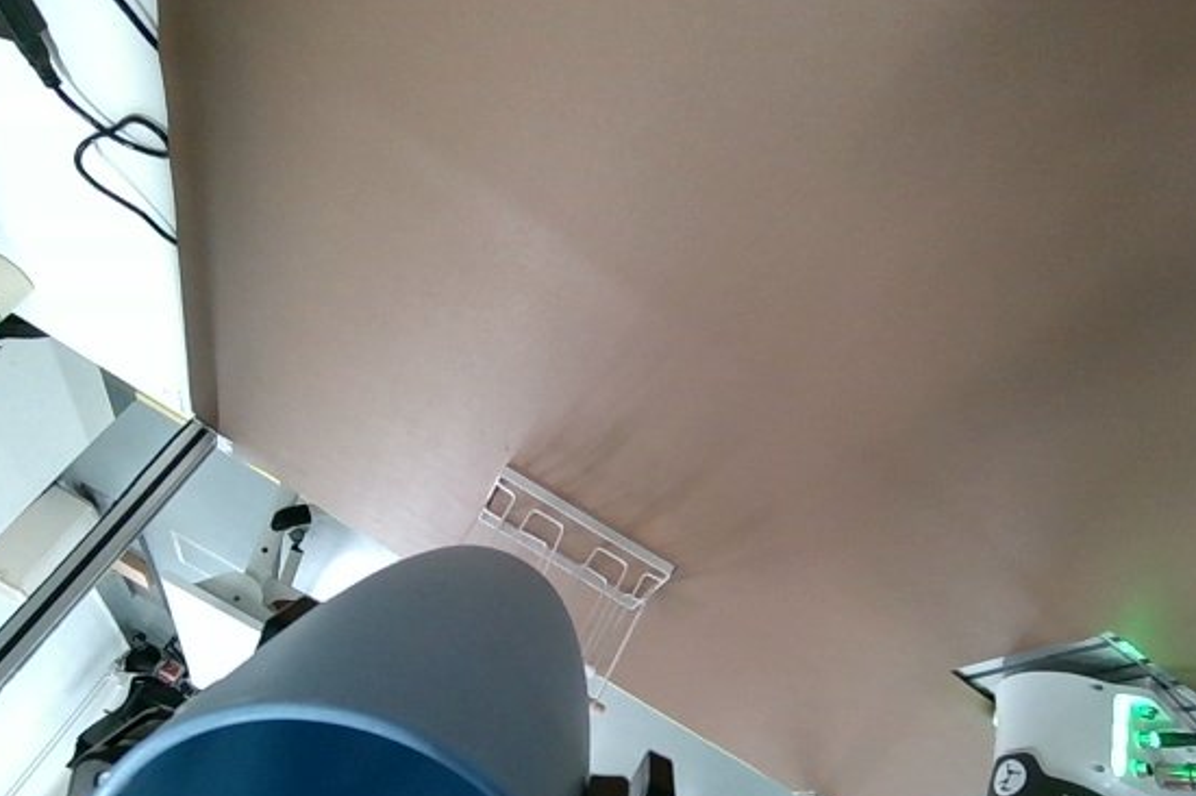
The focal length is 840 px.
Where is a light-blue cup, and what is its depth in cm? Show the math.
Position in the image: (403, 731)
Opposite edges: (132, 749), (578, 795)
Span in the image = sqrt((578 - 132)**2 + (795 - 749)**2) = 448 px
Real span ~ 6.8 cm
Distance from the camera = focal length * real span / span in the image = 840 * 6.8 / 448 = 12.8 cm
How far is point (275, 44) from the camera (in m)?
0.609
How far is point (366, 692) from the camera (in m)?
0.127
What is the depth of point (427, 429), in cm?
96.8
